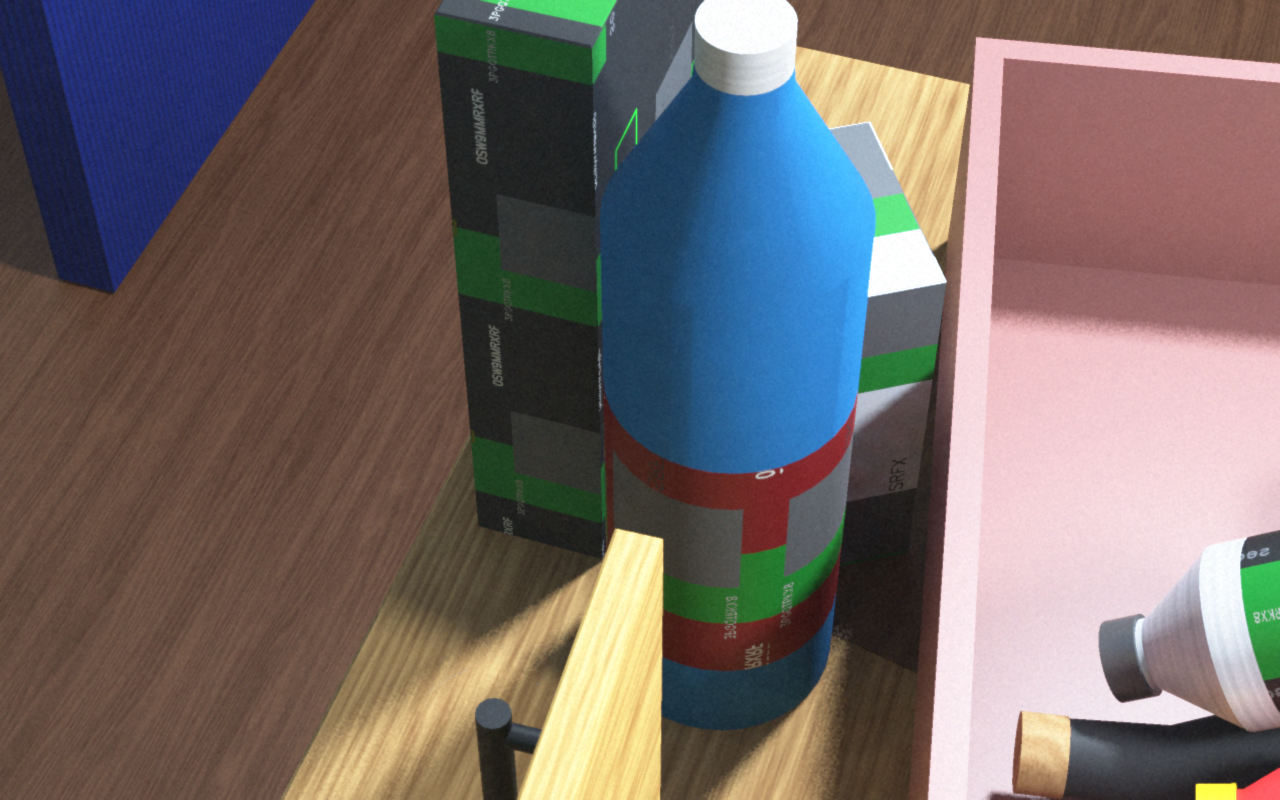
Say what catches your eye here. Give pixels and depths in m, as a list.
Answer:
- bottle [736, 367]: 0.719 m

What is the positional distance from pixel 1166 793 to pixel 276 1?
5.209 feet

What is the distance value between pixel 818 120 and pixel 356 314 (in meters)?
1.353

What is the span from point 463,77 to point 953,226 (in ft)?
1.023

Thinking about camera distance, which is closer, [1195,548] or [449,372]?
[1195,548]

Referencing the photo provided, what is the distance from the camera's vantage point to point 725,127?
0.680m

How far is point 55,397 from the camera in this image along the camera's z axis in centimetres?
195.5

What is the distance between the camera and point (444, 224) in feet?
6.870

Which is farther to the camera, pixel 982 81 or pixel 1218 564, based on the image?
pixel 982 81

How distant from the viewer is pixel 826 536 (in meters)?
0.813

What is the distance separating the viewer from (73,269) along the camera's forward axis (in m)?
2.026

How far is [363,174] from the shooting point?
2138 millimetres

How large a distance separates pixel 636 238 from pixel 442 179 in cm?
144.6

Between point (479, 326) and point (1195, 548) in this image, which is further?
point (1195, 548)

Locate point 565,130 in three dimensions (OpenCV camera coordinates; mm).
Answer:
(-25, -89, 758)

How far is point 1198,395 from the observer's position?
0.985m

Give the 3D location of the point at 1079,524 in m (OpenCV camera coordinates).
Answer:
(0.180, 0.051, 0.938)

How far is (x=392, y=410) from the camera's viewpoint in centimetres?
194.5
